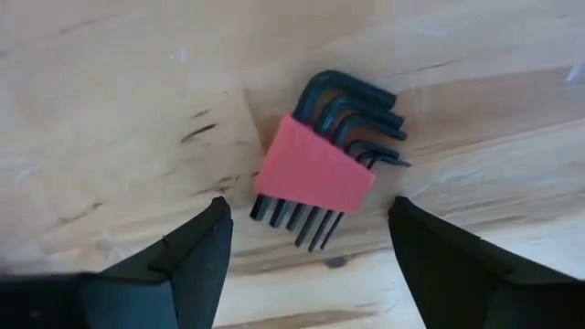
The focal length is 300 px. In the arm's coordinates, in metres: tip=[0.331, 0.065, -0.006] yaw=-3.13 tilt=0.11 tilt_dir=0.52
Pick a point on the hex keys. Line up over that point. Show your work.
Hex keys: at (322, 169)
Going straight down, the gripper lands at: (320, 212)
Error right in the image: about 0.000 m
Error up in the image: about 0.020 m
Image right, in the arm's axes = (cos(yaw), sin(yaw)) = (cos(-3.13), sin(-3.13)) = (-1.000, -0.012)
Image up, in the arm's axes = (-sin(yaw), cos(yaw)) = (0.012, -1.000)
Move = error right * image right + error up * image up = 0.000 * (-1.000, -0.012) + 0.020 * (0.012, -1.000) = (0.000, -0.020) m
Goal = tip + move = (0.331, 0.065) + (0.000, -0.020) = (0.331, 0.045) m
Length of the move = sqrt(0.000^2 + (-0.020)^2) = 0.02000 m
Lined up before moving (within 0.02 m)? 0.02000 >= 0.02, so no
